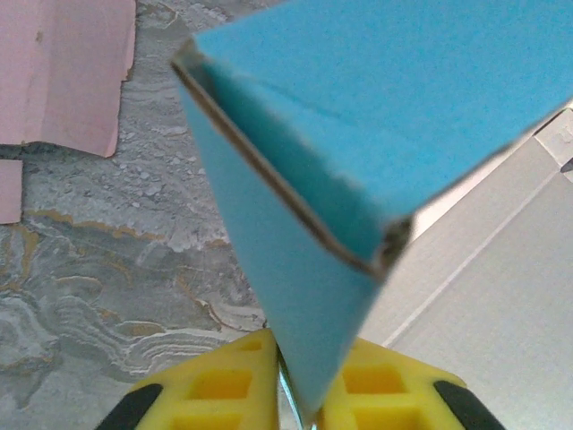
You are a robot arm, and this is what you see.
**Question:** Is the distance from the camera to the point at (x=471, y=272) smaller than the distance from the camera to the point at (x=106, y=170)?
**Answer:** No

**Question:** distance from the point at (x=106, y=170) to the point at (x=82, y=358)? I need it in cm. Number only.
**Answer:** 7.3

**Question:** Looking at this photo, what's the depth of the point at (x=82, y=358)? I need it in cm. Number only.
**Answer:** 12.5

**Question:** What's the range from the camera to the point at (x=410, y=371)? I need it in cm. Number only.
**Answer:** 6.6

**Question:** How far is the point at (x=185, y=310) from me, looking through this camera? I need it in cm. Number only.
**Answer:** 13.7

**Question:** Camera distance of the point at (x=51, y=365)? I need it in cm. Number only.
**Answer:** 12.2

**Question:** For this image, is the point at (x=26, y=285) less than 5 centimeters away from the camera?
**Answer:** No

